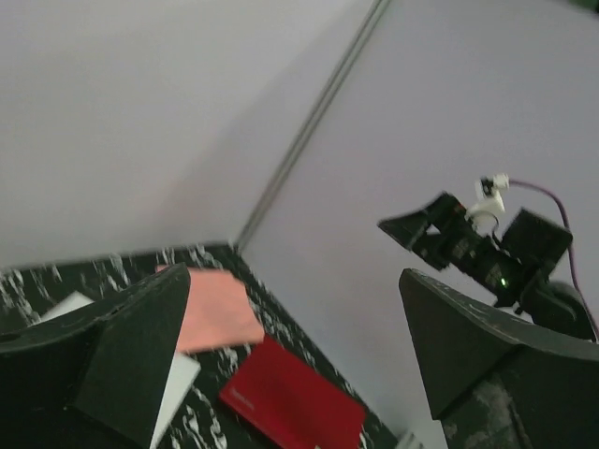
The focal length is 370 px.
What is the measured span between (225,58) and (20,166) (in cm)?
41.7

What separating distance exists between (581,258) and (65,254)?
1.070 metres

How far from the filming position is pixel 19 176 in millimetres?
612

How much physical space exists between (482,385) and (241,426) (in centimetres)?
73.2

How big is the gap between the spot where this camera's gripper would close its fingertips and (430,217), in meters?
0.424

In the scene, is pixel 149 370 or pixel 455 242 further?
pixel 455 242

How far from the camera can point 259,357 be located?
86.7 centimetres

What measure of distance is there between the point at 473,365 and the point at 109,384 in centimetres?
8.8

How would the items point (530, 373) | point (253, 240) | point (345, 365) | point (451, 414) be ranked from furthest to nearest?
1. point (253, 240)
2. point (345, 365)
3. point (451, 414)
4. point (530, 373)

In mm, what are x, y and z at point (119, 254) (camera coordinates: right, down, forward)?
(-447, 66, 893)

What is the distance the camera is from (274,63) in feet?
2.710

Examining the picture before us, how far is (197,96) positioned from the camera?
748 mm

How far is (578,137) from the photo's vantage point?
2.309ft

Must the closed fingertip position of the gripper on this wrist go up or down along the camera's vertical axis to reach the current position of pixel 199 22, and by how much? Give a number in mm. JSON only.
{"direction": "up", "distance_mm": 388}

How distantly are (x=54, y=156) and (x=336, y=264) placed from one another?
27.67 inches

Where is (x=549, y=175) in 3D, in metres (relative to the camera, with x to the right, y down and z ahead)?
(0.507, -0.107, 0.735)

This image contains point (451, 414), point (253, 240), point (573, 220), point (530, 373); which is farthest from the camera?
point (253, 240)

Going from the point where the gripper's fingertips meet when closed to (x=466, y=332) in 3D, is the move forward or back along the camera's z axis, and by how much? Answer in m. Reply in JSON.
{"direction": "back", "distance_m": 0.056}

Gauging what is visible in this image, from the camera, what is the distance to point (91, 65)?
57.5 cm

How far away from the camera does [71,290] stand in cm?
74.6

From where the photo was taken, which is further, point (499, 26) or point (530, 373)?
point (499, 26)

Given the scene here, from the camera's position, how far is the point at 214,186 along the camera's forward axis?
0.969 m

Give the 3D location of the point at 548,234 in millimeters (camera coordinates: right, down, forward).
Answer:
(306, 8, 446)

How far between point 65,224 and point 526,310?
820 millimetres

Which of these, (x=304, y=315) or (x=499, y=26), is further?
(x=304, y=315)

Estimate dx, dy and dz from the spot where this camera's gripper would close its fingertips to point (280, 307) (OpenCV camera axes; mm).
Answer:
(-58, 211, 910)

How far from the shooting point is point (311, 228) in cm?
107.2
